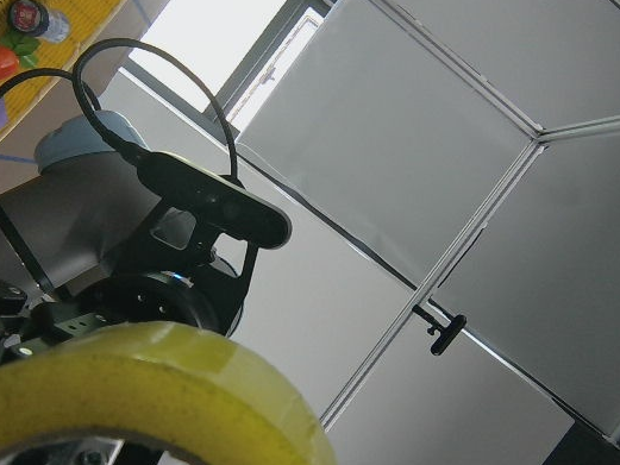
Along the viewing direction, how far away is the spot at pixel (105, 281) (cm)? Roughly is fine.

I'd estimate 27 centimetres.

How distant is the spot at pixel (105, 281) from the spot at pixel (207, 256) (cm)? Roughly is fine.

I'd say 6 centimetres.

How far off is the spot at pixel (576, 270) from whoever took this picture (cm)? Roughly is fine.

That's 271 centimetres.

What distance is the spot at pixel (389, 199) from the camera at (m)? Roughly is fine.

2.63 metres from the camera.

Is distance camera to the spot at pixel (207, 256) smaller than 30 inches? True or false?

true

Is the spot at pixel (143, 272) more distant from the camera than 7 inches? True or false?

true

